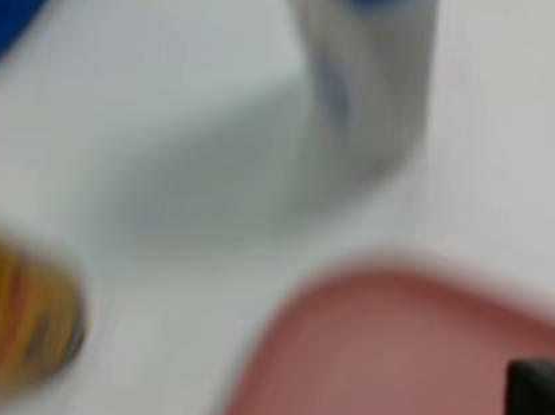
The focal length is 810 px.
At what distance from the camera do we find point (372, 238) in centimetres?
31.0

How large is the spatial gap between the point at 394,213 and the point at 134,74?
13.0 centimetres

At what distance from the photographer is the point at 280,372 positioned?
0.995 ft

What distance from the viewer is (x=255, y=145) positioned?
33.1 centimetres

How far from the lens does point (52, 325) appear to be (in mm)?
291

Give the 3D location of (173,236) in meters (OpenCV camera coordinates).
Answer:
(-0.042, 0.012, 0.327)

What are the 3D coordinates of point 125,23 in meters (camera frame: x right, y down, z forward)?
(-0.069, -0.083, 0.365)

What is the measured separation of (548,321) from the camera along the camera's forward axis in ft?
0.94

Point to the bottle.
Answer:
(365, 40)

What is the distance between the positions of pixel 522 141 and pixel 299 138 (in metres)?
0.08

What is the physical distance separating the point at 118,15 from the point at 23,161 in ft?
0.26

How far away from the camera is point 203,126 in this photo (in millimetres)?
338

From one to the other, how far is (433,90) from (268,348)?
11.9cm

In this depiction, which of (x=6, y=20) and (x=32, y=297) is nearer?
(x=32, y=297)

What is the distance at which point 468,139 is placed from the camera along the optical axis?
12.39 inches

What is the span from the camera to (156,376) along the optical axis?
311mm
